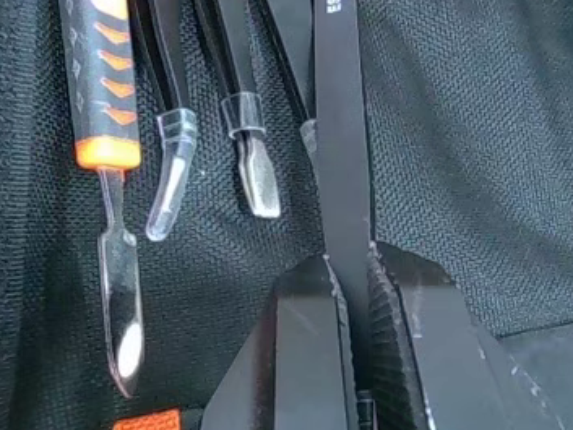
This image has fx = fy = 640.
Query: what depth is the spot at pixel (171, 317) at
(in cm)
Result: approximately 10.8cm
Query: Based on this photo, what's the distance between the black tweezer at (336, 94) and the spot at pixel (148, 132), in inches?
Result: approximately 1.3in
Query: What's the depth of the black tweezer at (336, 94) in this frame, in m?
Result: approximately 0.106m
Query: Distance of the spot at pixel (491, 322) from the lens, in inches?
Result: approximately 4.9in
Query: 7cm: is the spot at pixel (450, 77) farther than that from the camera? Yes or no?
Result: yes
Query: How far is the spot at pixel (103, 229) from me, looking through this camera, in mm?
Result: approximately 106mm
